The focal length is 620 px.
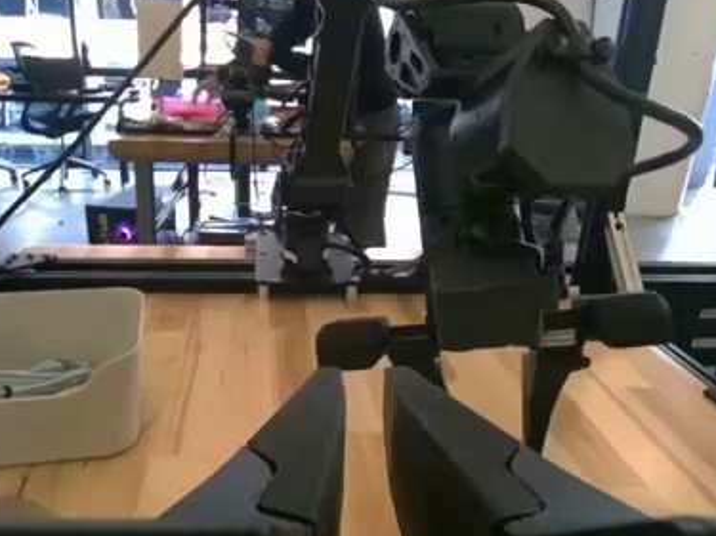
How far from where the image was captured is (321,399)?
0.089 m

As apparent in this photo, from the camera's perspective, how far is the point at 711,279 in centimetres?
81.5

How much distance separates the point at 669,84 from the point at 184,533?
4.354m

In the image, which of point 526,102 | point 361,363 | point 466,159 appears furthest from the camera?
point 361,363

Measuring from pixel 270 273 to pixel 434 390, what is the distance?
2.165 ft

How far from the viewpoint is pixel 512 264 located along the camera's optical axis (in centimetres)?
30.6

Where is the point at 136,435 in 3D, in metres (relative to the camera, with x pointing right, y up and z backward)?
(-0.166, -0.126, -0.446)

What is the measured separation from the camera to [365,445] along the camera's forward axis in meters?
0.463

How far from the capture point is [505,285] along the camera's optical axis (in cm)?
29.1

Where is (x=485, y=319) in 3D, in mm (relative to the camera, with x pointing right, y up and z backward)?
(59, -25, -295)

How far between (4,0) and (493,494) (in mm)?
4050

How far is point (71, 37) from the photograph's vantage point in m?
3.380

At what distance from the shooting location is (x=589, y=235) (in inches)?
30.54

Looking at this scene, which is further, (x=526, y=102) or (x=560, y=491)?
(x=526, y=102)

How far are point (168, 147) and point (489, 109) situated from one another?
1.680 metres

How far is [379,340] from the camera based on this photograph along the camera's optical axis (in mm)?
355

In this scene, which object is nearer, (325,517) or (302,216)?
(325,517)

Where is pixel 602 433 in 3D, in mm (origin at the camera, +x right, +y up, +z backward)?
(193, -133, -501)

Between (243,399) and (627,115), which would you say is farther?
(243,399)

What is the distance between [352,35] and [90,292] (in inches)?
13.17

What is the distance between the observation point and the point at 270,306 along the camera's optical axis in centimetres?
70.2

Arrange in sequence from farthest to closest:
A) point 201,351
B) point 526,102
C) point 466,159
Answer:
point 201,351, point 466,159, point 526,102

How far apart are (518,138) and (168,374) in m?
0.393
